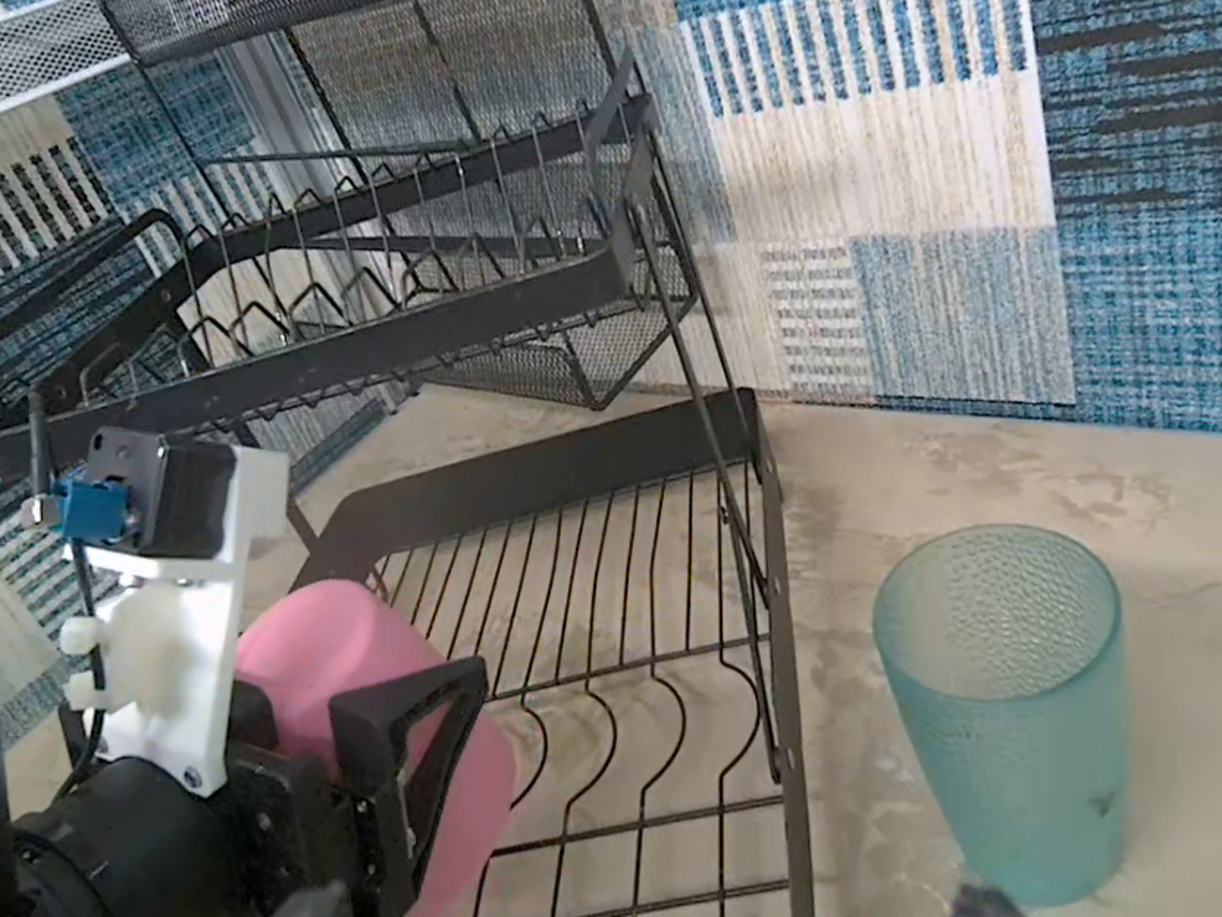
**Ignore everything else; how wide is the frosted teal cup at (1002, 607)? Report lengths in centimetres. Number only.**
7.0

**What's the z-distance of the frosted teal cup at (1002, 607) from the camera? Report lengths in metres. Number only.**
0.370

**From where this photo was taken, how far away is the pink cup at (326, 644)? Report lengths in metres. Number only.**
0.344

